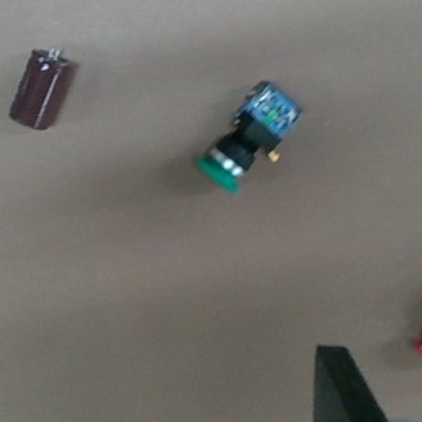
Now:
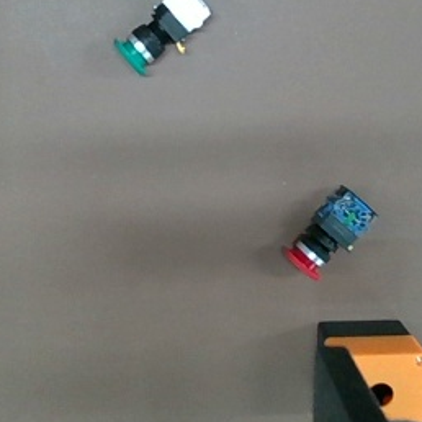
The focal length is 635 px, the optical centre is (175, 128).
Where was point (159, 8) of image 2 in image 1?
[242, 117]
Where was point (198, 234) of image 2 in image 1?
[317, 342]
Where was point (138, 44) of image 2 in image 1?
[225, 161]
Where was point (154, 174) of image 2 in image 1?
[259, 288]
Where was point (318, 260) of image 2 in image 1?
out of view
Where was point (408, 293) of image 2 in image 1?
out of view
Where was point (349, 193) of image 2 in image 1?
out of view
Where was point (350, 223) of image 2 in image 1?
out of view
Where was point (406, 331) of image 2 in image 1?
out of view
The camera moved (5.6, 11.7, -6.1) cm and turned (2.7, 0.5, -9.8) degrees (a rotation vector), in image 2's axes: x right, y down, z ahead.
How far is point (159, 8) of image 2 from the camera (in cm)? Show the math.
In image 1: (242, 117)
Lens distortion: small
With the camera's turn undone = (242, 117) rotated by (-2.7, -0.5, 9.8) degrees = (235, 158)
Disparity in y = 158 - 8 = 150 px
Pixels from centre = 158 - 128 = 30 px
Depth = (focal length × move down - pixels from centre × move ahead) / disparity = (635 × 11.7 - 30 × (-6.1)) / 150 = (7429.5 - (-183)) / 150 = 7612.5 / 150 = 50.8 cm
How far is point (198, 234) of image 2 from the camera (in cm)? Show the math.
In image 1: (317, 342)
Lens distortion: small
With the camera's turn undone = (317, 342) rotated by (-2.7, -0.5, 9.8) degrees = (272, 396)
Disparity in y = 396 - 234 = 162 px
Pixels from centre = 396 - 128 = 268 px
Depth = (focal length × move down - pixels from centre × move ahead) / disparity = (635 × 11.7 - 268 × (-6.1)) / 162 = (7429.5 - (-1634.8)) / 162 = 9064.3 / 162 = 56.0 cm
